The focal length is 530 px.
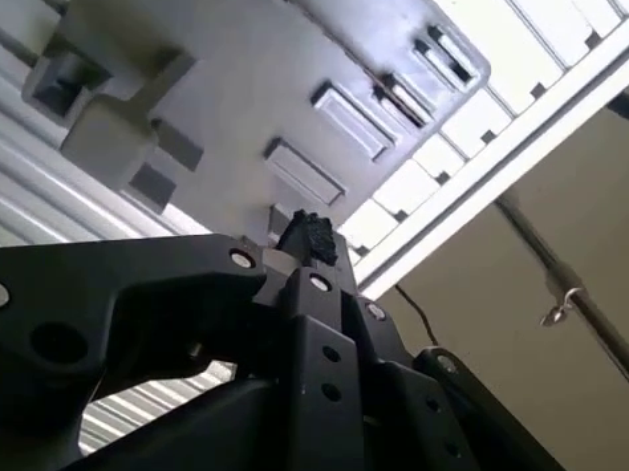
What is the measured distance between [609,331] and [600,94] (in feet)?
0.723

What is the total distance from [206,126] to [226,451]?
29.5cm

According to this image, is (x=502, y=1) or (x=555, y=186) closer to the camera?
(x=502, y=1)

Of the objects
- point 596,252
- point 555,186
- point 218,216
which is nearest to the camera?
point 218,216

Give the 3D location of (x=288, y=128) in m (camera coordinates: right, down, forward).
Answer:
(-0.017, -0.069, 0.343)

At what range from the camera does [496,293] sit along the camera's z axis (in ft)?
4.580

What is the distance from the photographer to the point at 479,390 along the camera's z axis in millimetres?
107

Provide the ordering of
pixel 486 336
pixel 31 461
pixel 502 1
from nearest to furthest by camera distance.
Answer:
pixel 31 461, pixel 502 1, pixel 486 336

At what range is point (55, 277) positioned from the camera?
0.253ft

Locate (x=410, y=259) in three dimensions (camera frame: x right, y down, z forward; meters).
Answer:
(0.073, 0.018, 0.401)

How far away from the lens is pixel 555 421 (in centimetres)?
167.6

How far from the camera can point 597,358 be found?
154.0 centimetres

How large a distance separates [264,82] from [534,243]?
1.329 ft

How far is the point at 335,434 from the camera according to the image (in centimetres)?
7.2

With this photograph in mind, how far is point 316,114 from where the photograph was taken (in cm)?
33.8

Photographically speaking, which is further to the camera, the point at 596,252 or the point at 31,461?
the point at 596,252

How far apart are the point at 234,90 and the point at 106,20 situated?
0.273 feet

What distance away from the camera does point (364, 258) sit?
0.402 meters

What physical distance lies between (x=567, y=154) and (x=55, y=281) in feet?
4.215

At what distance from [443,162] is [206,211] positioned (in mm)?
169

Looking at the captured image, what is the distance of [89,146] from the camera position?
0.204 meters

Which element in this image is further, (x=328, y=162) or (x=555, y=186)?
(x=555, y=186)

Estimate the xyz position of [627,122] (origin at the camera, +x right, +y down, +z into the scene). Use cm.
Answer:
(67.7, -24.4, 116.5)
